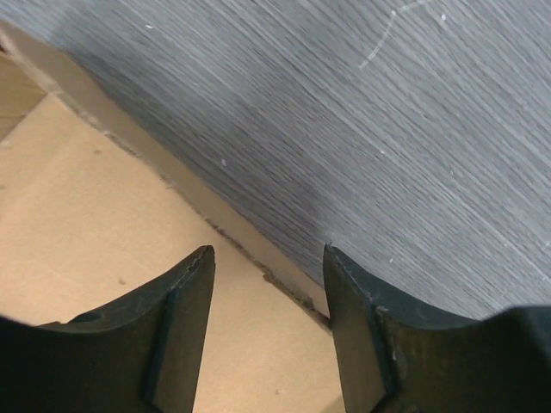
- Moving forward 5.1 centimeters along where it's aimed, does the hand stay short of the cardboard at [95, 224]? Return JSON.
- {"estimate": false}
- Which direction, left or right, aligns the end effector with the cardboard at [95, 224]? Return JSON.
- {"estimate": "left"}
